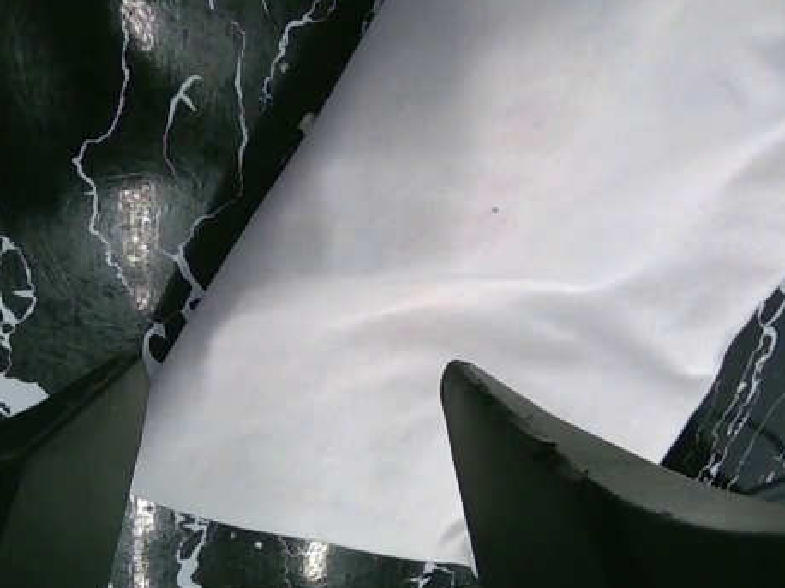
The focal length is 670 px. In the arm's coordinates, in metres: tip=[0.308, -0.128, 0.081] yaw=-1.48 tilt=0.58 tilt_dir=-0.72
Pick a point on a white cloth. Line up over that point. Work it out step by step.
White cloth: at (571, 155)
Going straight down, the gripper lands at: (215, 278)
Gap right in the image: about 0.094 m
Gap up in the image: about 0.035 m
Image right, in the arm's axes = (cos(yaw), sin(yaw)) = (cos(-1.48), sin(-1.48)) = (0.091, -0.996)
Image up, in the arm's axes = (-sin(yaw), cos(yaw)) = (0.996, 0.091)
Move = gap right * image right + gap up * image up = 0.094 * (0.091, -0.996) + 0.035 * (0.996, 0.091) = (0.043, -0.090) m
Target = tip + move = (0.308, -0.128) + (0.043, -0.090) = (0.351, -0.218) m
Distance to move = sqrt(0.043^2 + (-0.090)^2) = 0.100 m
Already lined up (within 0.02 m)? 0.100 >= 0.02, so no
